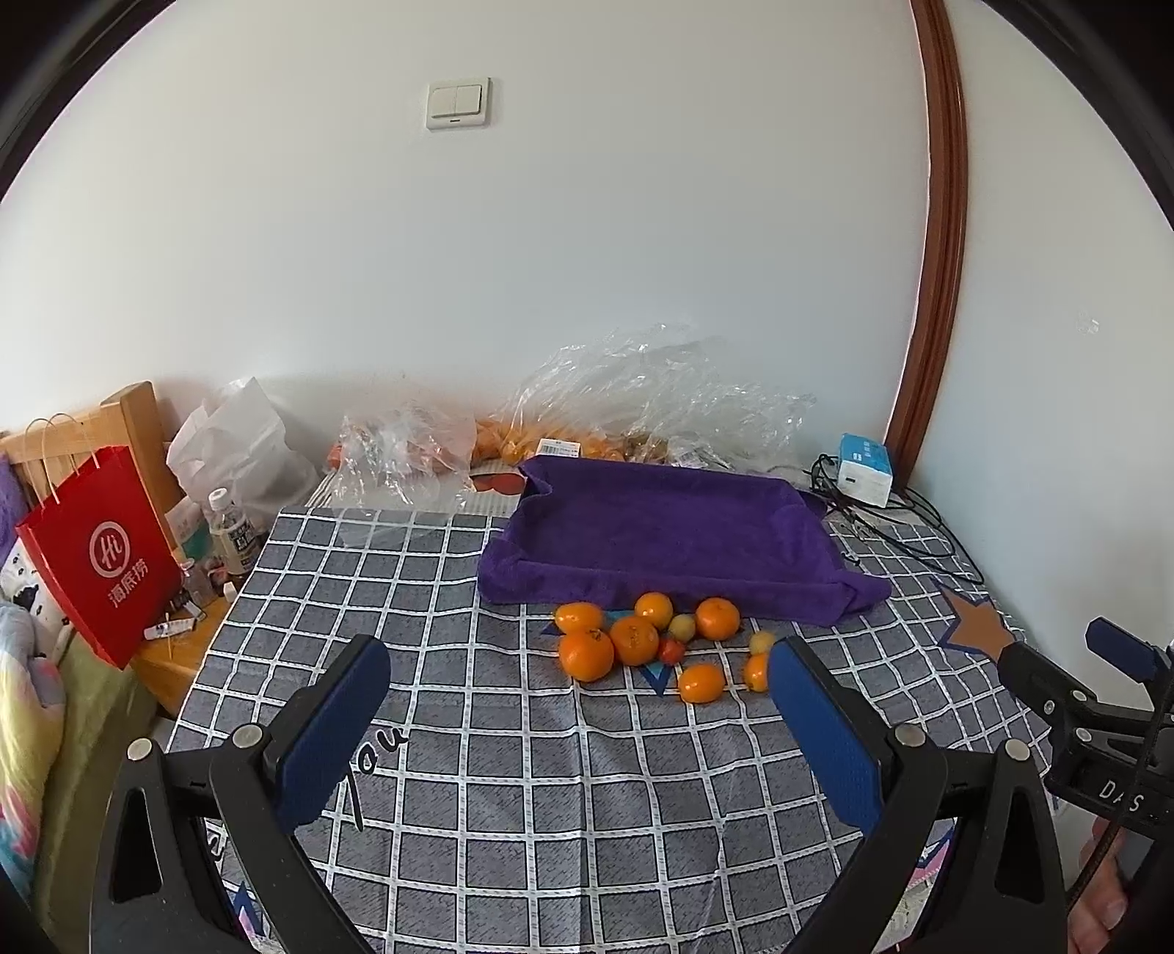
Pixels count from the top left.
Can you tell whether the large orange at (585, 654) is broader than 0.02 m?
yep

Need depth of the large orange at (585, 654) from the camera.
32.0 cm

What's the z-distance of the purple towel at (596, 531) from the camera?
48.7 cm

